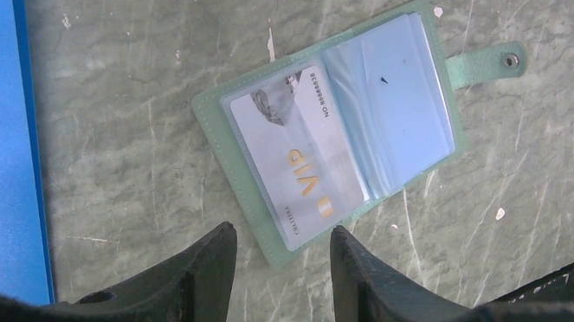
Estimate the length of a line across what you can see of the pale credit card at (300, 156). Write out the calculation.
Actual span: about 5.5 cm
Opposite edges: (258, 173), (346, 138)
Apparent span = sqrt((346 - 258)^2 + (173 - 138)^2) = 95 px
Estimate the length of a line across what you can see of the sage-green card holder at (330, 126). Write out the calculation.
Actual span: about 10.0 cm
Opposite edges: (336, 34), (409, 184)
Apparent span = sqrt((409 - 336)^2 + (184 - 34)^2) = 167 px
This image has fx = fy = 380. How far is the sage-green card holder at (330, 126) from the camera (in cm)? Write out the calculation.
Distance = focal length * actual span / apparent span = 380 * 10.0 / 167 = 22.8 cm
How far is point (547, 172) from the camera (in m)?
0.309
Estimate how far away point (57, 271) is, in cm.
17.3
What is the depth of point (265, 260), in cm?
21.6
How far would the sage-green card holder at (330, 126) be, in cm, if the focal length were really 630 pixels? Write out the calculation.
Distance = focal length * actual span / apparent span = 630 * 10.0 / 167 = 37.7 cm
